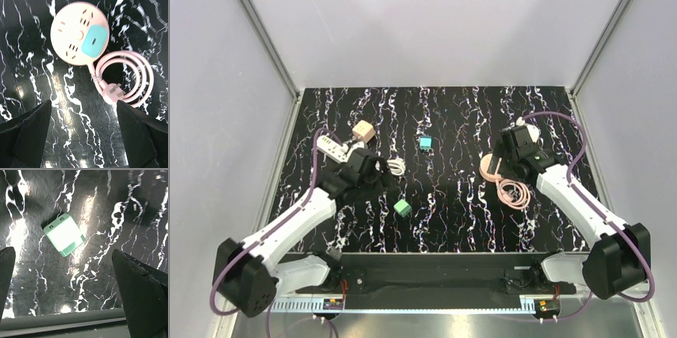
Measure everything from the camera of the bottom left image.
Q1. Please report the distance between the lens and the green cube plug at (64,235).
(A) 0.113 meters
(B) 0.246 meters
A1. (B)

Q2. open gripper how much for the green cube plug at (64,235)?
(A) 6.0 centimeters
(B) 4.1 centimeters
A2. (B)

